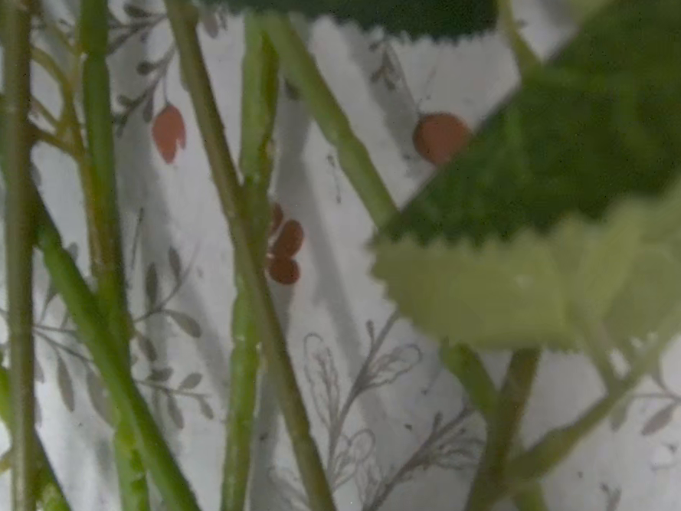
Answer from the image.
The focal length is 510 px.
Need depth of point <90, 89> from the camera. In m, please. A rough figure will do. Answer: 0.11 metres.
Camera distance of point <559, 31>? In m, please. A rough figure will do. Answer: Point <559, 31> sits about 0.09 metres away.
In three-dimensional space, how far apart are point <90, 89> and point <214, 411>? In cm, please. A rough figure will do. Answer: Somewhere around 7 centimetres.
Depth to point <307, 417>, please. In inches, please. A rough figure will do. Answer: Maybe 4 inches.
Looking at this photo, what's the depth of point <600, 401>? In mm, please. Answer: Point <600, 401> sits about 82 millimetres away.
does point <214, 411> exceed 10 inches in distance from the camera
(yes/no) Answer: no
